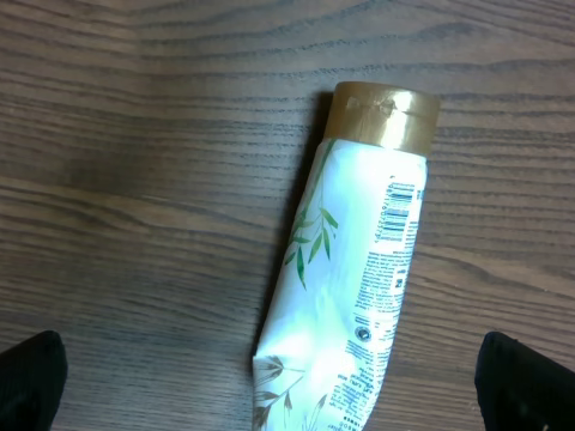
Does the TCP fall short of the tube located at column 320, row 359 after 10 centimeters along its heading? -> no
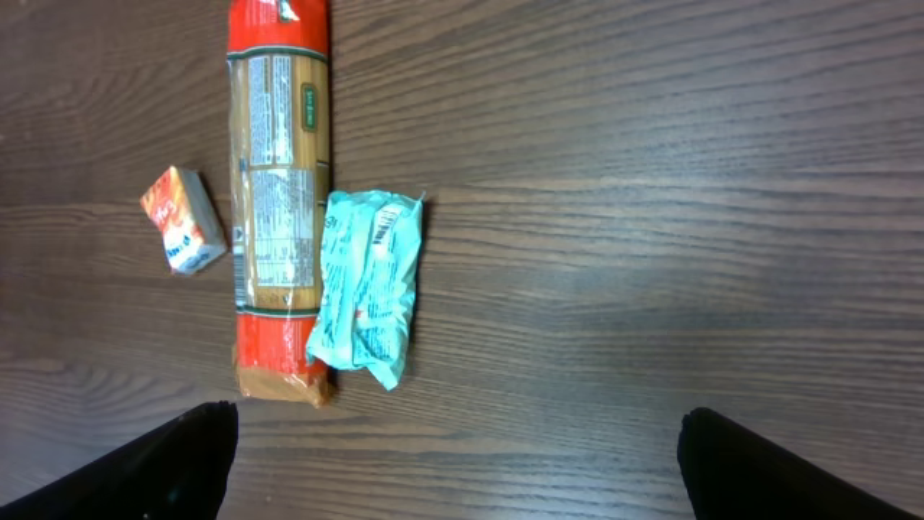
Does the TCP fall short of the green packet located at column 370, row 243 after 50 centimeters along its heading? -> no
